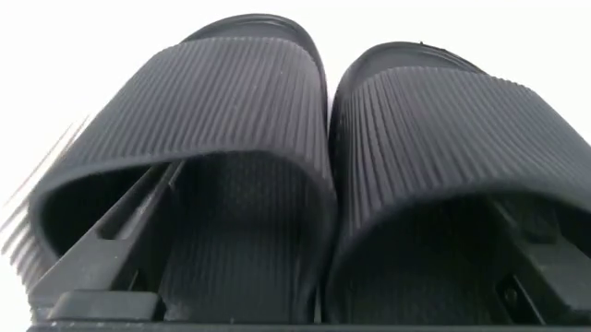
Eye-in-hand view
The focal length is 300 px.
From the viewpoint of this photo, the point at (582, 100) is 16.3 centimeters away.
